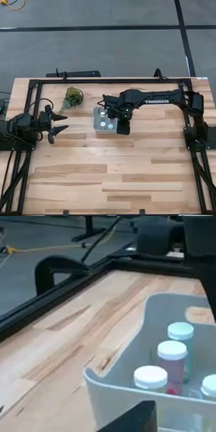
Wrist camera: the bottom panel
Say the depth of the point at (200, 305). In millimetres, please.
That's 447 millimetres.
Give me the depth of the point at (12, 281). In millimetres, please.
It's 3969 millimetres away.
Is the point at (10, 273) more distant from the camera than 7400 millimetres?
no
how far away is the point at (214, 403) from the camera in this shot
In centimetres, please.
It's roughly 24.8 centimetres from the lens.
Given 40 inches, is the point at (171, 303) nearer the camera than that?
yes
